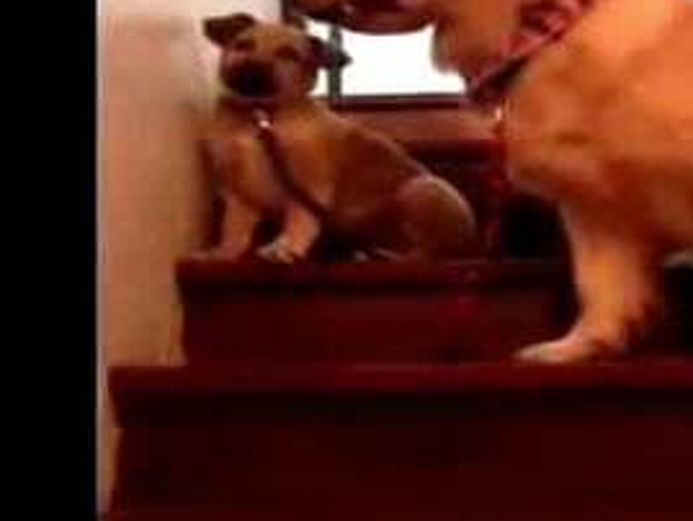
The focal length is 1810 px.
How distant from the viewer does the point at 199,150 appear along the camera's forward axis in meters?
2.27

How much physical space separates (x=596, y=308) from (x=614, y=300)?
2cm

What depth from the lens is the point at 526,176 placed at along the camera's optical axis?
6.56ft

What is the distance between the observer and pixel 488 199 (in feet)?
7.78

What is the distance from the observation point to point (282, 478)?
69.4 inches

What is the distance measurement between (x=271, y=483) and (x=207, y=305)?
1.34 ft

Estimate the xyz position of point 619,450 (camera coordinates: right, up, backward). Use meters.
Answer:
(0.26, -0.18, -1.72)

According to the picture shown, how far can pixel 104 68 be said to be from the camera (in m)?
1.74

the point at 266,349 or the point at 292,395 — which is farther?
the point at 266,349

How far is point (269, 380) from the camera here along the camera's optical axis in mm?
1765

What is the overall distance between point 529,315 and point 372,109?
89 centimetres

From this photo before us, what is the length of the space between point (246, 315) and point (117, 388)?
355 millimetres

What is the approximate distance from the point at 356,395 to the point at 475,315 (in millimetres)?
374

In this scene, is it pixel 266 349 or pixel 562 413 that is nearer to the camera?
pixel 562 413

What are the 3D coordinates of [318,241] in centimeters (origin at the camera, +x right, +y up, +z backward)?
(-3, 2, -223)

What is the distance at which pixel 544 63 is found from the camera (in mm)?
1973

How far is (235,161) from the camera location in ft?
7.31

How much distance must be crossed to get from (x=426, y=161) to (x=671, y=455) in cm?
101

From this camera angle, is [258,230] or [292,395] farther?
[258,230]

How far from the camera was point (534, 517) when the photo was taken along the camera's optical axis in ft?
5.45

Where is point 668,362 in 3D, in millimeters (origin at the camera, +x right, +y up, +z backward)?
(314, -99, -1750)
